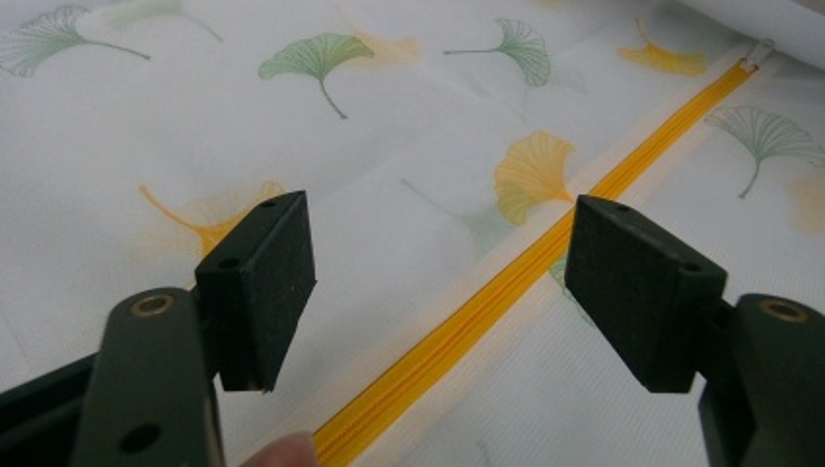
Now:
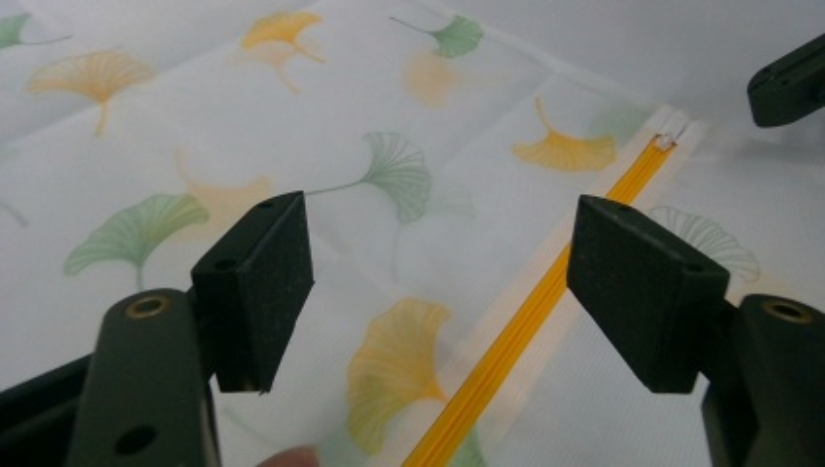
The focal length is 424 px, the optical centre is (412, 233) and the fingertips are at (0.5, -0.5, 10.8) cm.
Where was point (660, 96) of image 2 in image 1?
[747, 29]
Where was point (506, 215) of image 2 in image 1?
[613, 95]
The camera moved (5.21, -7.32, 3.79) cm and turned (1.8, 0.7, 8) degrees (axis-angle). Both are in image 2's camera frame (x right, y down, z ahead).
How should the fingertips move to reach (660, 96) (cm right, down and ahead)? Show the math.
Match in image 1: (747, 29)
Lens distortion: small
Without the rotation = (747, 29) rotated by (-1.8, -0.7, -8) degrees = (704, 4)
Shift in y = 4 - 96 = -92 px
Pixels from centre = 4 - 233 = -229 px
Depth = (focal length * move down - pixels from centre * move ahead) / shift = (424 * (-7.32) - (-229) * 3.79) / (-92) = (-3103.68 - (-867.91)) / (-92) = -2235.77 / (-92) = 24.3 cm
Right of the camera: about 14.4 cm
Down from the camera: about -7.9 cm
From the fingertips = (right, down, depth) - fingertips = (14.4, -7.9, 24.3) - (0.5, -0.5, 10.8) = (13.9, -7.4, 13.5) cm
Between the fingers? no
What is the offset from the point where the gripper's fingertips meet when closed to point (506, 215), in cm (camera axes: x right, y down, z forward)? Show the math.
Match in image 1: (613, 95)
Lens distortion: small
Without the rotation = (613, 95) rotated by (-1.8, -0.7, -8) degrees = (585, 85)
Shift in y = 85 - 215 = -130 px
Pixels from centre = 85 - 233 = -148 px
Depth = (focal length * move down - pixels from centre * move ahead) / shift = (424 * (-7.32) - (-148) * 3.79) / (-130) = (-3103.68 - (-560.92)) / (-130) = -2542.76 / (-130) = 19.6 cm
Right of the camera = (x - centre x) * depth / focal length = (506 - 412) * 19.6 / 424 = 4.3 cm
Down from the camera = (y - centre y) * depth / focal length = (215 - 233) * 19.6 / 424 = -0.8 cm
From the fingertips = (right, down, depth) - fingertips = (4.3, -0.8, 19.6) - (0.5, -0.5, 10.8) = (3.8, -0.3, 8.8) cm
Between the fingers? no
